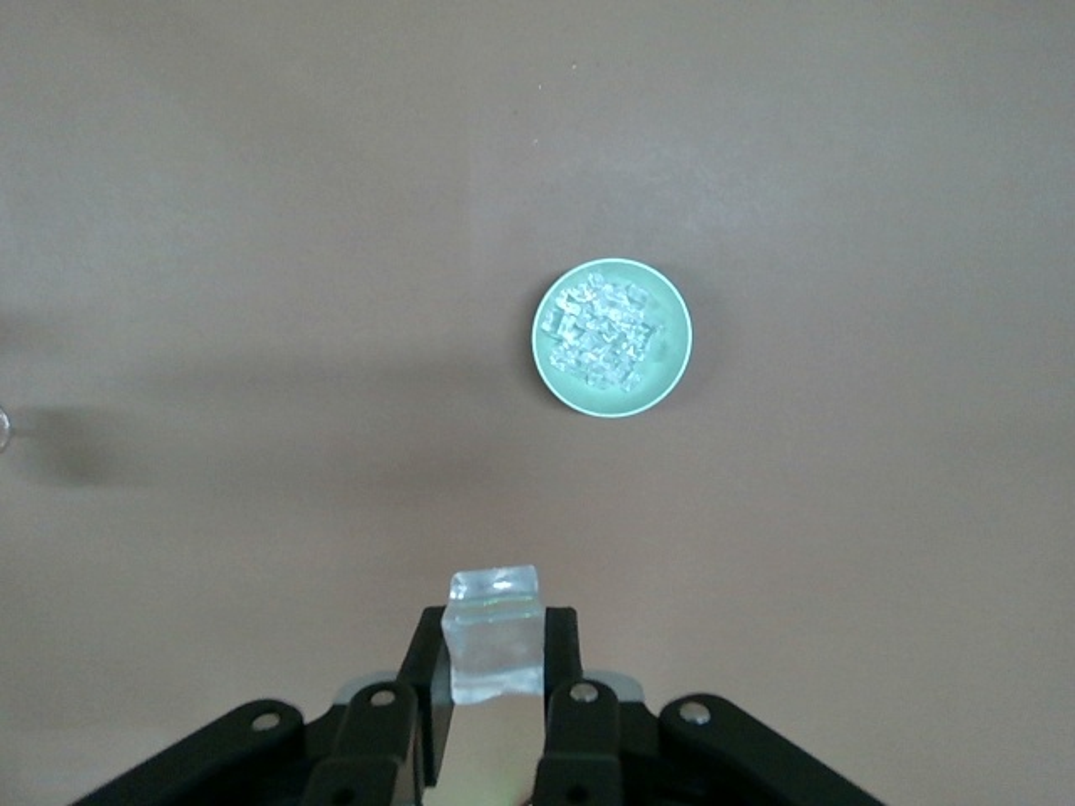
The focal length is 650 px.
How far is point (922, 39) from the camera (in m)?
0.541
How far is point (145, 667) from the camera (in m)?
0.686
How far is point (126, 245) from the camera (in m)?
0.593
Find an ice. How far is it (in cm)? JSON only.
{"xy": [494, 613], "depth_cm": 14.5}
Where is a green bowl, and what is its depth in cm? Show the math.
Position in the image: (662, 368)
Edge pixels: (533, 338), (691, 338)
Size in pixels = 691 - 533 = 158 px
True size ≈ 13.5 cm
Distance from the camera = focal length × true size / size in pixels = 650 × 13.5 / 158 = 55.5 cm
